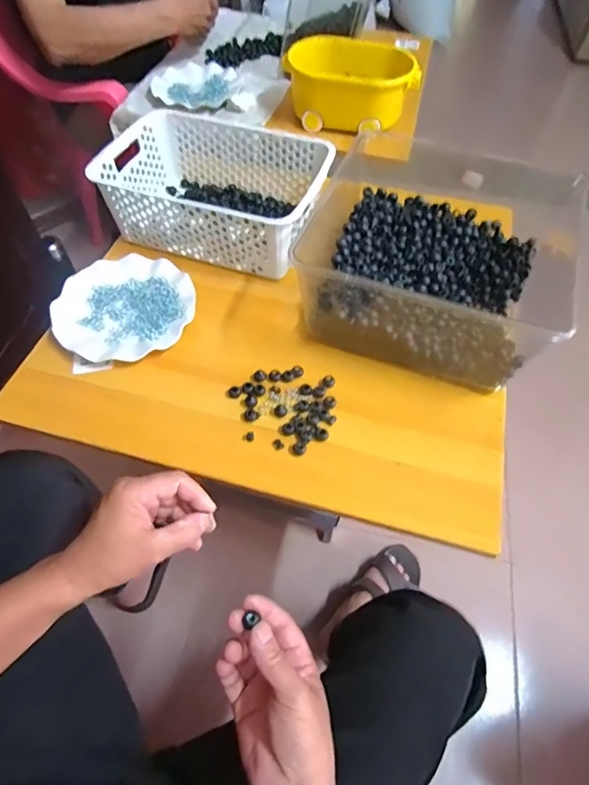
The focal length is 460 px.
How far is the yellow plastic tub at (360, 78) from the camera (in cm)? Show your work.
Edge pixels: (285, 71), (421, 71)
True size ≈ 25.9 cm
Size in the image = 421 - 285 = 136 px
Distance from the camera = focal length × true size / size in the image = 460 × 25.9 / 136 = 87.6 cm
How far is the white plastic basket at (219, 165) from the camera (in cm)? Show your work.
Edge pixels: (88, 164), (307, 218)
True size ≈ 34.0 cm
Size in the image = √((307 - 88)² + (218 - 164)²) = 226 px
Distance from the camera = focal length × true size / size in the image = 460 × 34.0 / 226 = 69.2 cm
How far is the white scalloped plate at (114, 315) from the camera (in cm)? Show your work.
Edge pixels: (49, 308), (195, 308)
True size ≈ 19.8 cm
Size in the image = 195 - 49 = 146 px
Distance from the camera = focal length × true size / size in the image = 460 × 19.8 / 146 = 62.4 cm
